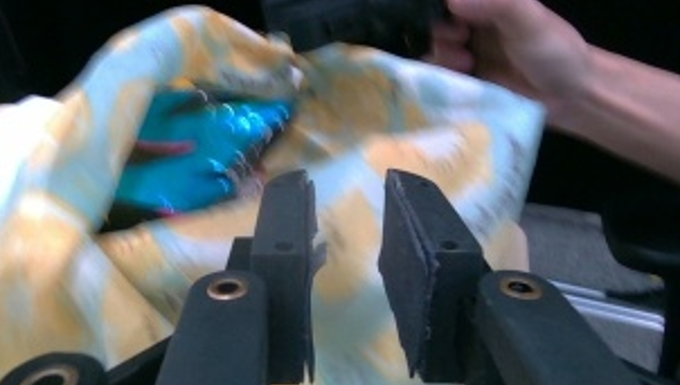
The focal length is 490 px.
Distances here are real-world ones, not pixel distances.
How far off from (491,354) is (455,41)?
26.6 cm

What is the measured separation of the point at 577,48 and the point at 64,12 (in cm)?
140.3

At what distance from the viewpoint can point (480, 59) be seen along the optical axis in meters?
0.322

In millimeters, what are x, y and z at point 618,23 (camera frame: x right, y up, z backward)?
(587, 359, -1072)

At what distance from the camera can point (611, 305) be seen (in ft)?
4.364

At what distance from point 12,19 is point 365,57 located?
136.4cm

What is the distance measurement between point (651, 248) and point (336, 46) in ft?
0.854

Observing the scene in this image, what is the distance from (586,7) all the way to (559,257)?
720 millimetres

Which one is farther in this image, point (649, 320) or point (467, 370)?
point (649, 320)

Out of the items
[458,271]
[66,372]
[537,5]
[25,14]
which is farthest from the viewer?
[25,14]

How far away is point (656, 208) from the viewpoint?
1.249 ft

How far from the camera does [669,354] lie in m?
0.409

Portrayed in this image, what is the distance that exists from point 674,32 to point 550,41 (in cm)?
99.6

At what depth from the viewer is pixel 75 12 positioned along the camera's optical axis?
1281 mm

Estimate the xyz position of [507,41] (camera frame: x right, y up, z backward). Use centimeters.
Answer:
(9.8, 8.9, -29.4)

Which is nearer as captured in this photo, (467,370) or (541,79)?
(467,370)

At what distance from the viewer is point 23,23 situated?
4.118ft

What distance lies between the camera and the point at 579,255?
149.7 cm

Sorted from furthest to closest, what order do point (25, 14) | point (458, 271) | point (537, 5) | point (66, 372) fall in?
point (25, 14)
point (537, 5)
point (458, 271)
point (66, 372)

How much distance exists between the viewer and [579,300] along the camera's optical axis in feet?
4.406

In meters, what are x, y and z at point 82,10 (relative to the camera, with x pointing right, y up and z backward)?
(-0.710, 0.502, -1.274)

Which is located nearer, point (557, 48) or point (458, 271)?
point (458, 271)

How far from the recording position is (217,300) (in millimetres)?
67
